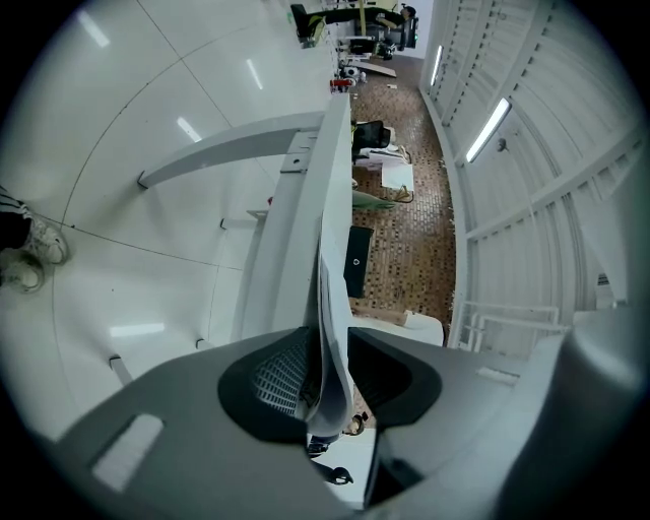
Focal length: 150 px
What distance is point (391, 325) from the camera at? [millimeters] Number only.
945
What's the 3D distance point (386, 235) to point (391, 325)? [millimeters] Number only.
1600
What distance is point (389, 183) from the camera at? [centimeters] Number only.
196.1
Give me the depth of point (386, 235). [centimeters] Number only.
224.6
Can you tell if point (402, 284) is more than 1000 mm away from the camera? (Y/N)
Y
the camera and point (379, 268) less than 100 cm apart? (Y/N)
N
